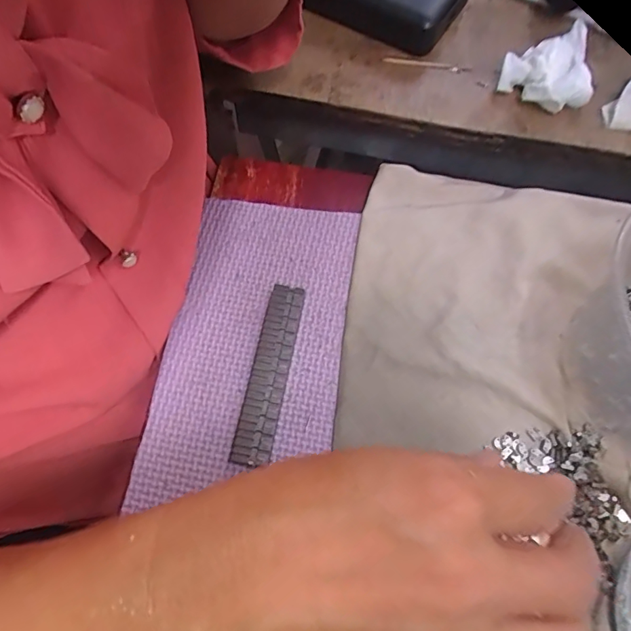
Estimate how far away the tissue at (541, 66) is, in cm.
28.7
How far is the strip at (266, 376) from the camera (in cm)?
25.5
